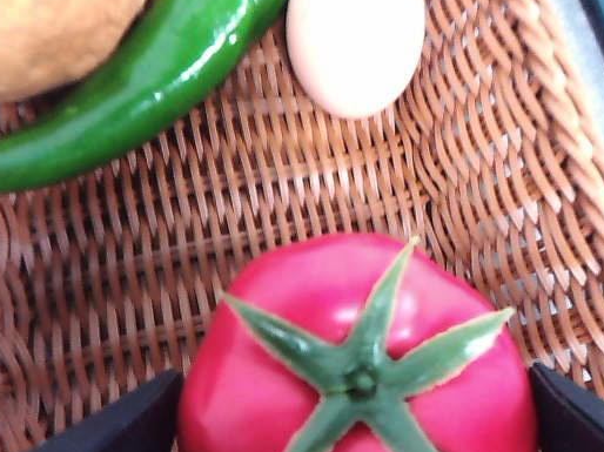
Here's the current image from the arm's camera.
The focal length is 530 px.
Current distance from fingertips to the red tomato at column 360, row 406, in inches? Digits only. 1.1
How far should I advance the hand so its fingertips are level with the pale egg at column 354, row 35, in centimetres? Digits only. 6.8
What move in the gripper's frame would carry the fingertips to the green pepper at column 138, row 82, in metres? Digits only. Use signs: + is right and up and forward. (-0.065, 0.063, 0.059)
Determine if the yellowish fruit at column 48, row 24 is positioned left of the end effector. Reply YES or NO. YES
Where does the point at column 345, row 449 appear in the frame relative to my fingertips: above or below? below
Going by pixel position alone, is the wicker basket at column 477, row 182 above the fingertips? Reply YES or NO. YES
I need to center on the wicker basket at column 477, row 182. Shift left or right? right
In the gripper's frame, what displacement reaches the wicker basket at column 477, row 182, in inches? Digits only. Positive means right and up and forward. (1.5, 1.3, 2.4)
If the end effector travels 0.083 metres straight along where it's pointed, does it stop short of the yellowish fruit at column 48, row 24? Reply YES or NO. NO
